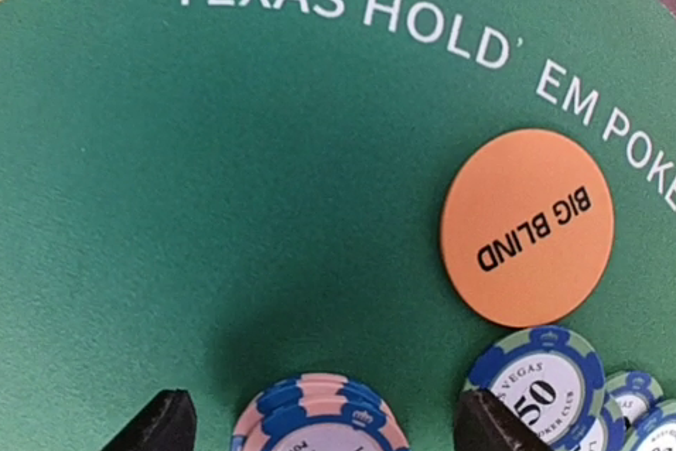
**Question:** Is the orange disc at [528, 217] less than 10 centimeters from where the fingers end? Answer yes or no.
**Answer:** Yes.

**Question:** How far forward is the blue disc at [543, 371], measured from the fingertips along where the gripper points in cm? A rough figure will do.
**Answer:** 1

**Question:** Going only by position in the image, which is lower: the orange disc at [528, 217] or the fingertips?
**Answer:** The fingertips.

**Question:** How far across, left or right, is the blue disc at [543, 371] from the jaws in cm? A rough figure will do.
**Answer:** 6 right

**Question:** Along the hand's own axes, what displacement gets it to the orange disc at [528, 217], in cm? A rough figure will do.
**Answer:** 5 right, 3 up, 3 forward

